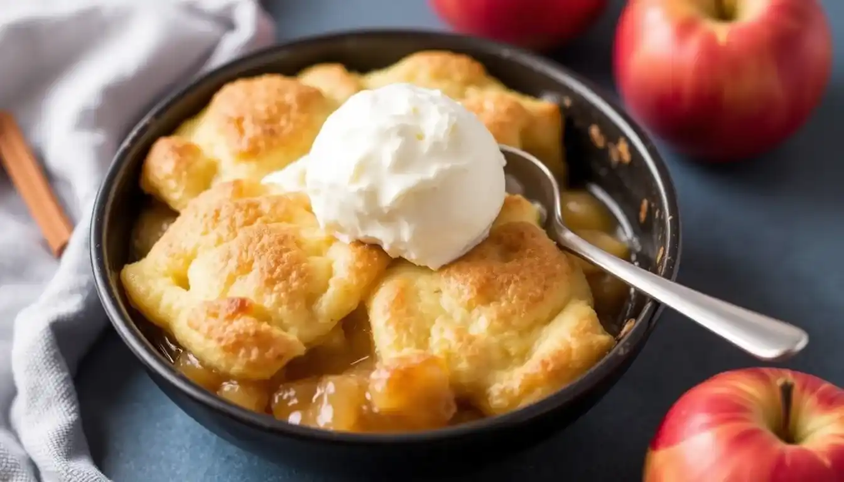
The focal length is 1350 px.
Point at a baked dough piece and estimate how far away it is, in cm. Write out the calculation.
Position in the image: (250, 278)
Edge pixels: (123, 283), (384, 268)
Span in the image = sqrt((384 - 123)^2 + (283 - 268)^2) = 261 px
Real span: about 8.5 cm
Distance = focal length * real span / span in the image = 1350 * 8.5 / 261 = 44.0 cm
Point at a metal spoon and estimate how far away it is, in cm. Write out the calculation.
Position in the image: (647, 282)
Edge pixels: (505, 171), (789, 355)
Span in the image = sqrt((789 - 505)^2 + (355 - 171)^2) = 338 px
Real span: about 10.6 cm
Distance = focal length * real span / span in the image = 1350 * 10.6 / 338 = 42.3 cm
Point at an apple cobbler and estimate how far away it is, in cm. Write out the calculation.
Position in the image: (357, 296)
Edge pixels: (137, 224), (615, 313)
Span in the image = sqrt((615 - 137)^2 + (313 - 224)^2) = 486 px
Real span: about 15.8 cm
Distance = focal length * real span / span in the image = 1350 * 15.8 / 486 = 43.9 cm
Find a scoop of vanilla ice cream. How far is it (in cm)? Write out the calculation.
Position in the image: (406, 175)
Edge pixels: (311, 148), (502, 202)
Span in the image = sqrt((502 - 311)^2 + (202 - 148)^2) = 198 px
Real span: about 6.4 cm
Distance = focal length * real span / span in the image = 1350 * 6.4 / 198 = 43.6 cm
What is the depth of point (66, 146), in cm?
53.3
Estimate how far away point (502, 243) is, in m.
0.449
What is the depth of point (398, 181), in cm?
43.0
